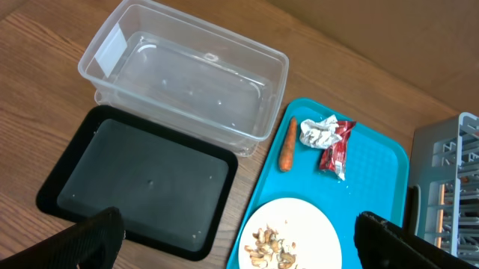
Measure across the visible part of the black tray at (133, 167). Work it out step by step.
Real size ≈ 27.5 cm
Edge pixels: (62, 154), (224, 207)
Apparent size = √((224 - 62)² + (207 - 154)²) = 170 px
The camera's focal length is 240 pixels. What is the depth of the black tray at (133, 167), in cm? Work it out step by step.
Depth = focal length · real size / apparent size = 240 · 27.5 / 170 = 38.8 cm
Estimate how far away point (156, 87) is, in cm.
48.5
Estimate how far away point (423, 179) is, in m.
0.513
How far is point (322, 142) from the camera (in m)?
0.483
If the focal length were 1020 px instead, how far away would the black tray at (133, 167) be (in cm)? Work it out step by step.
Depth = focal length · real size / apparent size = 1020 · 27.5 / 170 = 165.0 cm
